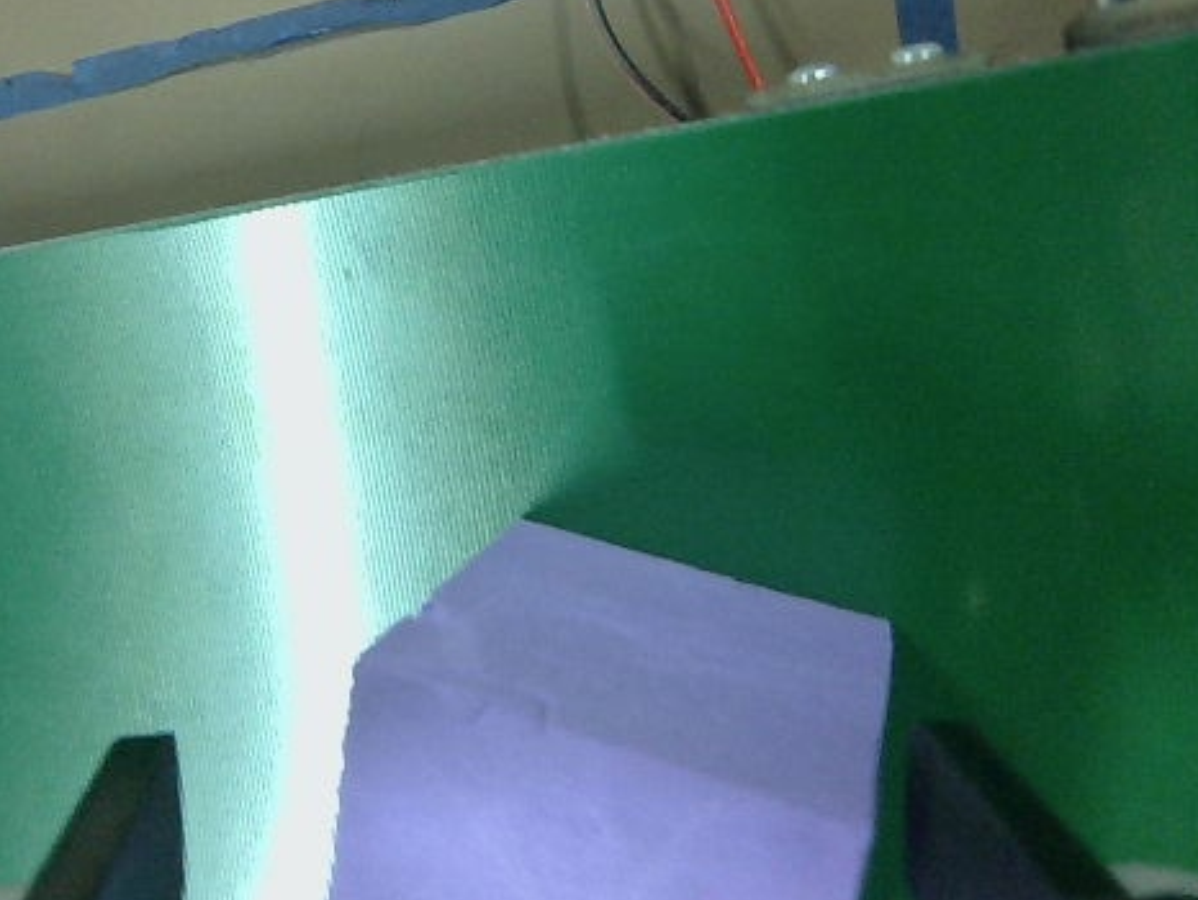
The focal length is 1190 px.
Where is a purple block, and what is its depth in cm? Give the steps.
Position in the image: (610, 747)
Edges: (351, 723), (876, 776)
Size in pixels = sqrt((876 - 351)^2 + (776 - 723)^2) = 528 px
Actual size ≈ 5.9 cm
Distance = focal length * actual size / size in pixels = 1190 * 5.9 / 528 = 13.3 cm
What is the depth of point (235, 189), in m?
0.283
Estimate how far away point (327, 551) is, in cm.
20.5
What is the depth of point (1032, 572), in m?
0.165
